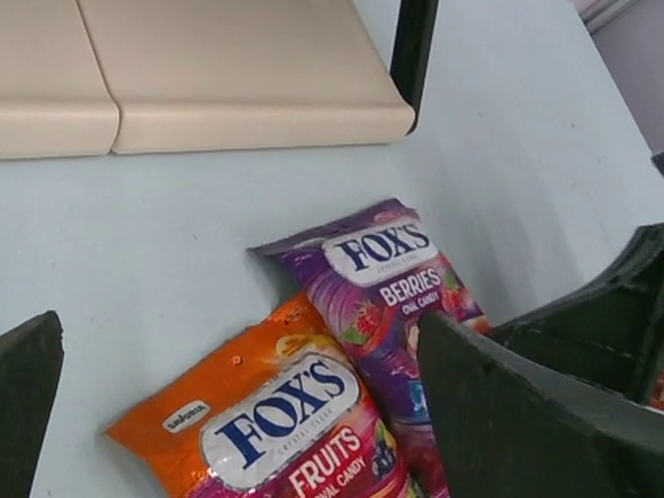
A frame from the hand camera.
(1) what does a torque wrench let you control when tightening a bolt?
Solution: how much torque you apply
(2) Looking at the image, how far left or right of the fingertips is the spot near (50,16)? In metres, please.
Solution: 0.093 meters to the left
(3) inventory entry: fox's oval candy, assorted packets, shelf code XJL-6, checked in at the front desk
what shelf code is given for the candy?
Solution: it's XJL-6
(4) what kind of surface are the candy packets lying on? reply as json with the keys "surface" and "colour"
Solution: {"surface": "flat, smooth surface", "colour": "pale grey-white"}
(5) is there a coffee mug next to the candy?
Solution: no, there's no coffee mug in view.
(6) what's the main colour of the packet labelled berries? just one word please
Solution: purple
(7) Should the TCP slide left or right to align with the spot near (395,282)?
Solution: right
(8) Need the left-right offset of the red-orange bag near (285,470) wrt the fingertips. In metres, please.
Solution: 0.020 meters to the right
